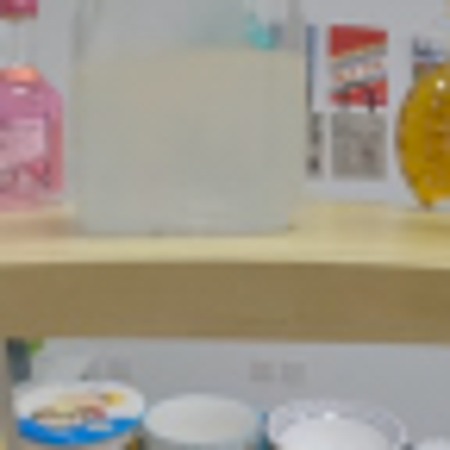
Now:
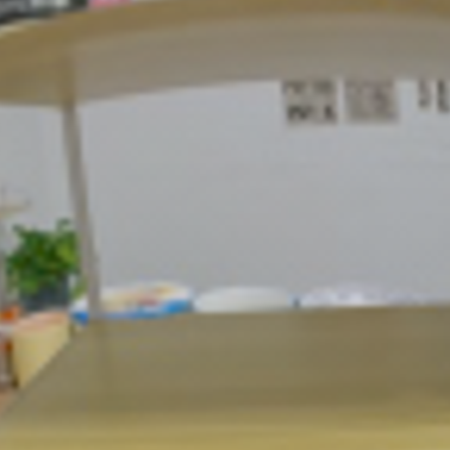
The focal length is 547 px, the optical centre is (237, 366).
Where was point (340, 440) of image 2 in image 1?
out of view
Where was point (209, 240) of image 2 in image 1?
hidden
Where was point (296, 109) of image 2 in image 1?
hidden
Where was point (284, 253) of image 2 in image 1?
hidden
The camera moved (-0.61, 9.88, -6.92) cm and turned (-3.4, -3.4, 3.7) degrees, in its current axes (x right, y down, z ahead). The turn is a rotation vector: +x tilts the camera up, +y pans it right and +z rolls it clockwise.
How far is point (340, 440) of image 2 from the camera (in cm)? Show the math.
In image 1: out of view, so can't triangulate
Depth ≈ 21.6 cm
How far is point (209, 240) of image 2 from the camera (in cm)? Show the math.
In image 1: hidden, so can't triangulate
Depth ≈ 199.2 cm
